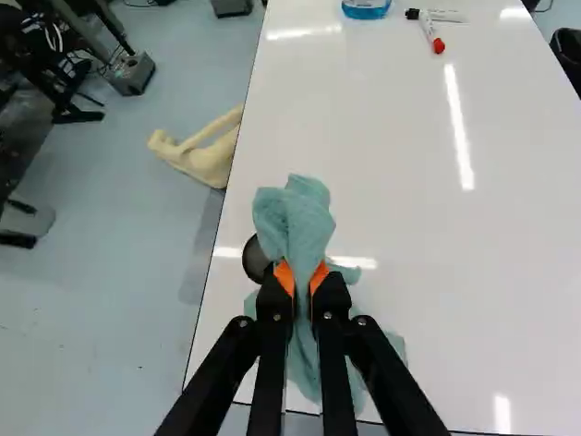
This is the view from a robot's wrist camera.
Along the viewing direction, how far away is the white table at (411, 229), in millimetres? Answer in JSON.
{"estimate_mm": 299}
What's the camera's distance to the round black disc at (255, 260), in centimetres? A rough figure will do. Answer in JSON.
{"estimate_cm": 31}
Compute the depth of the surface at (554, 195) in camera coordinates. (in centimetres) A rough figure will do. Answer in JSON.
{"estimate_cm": 28}
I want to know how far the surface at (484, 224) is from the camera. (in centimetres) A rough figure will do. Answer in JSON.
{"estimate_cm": 28}
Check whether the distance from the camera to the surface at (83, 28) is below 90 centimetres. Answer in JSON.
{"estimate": false}
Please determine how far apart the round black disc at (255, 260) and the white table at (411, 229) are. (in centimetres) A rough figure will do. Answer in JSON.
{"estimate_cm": 22}
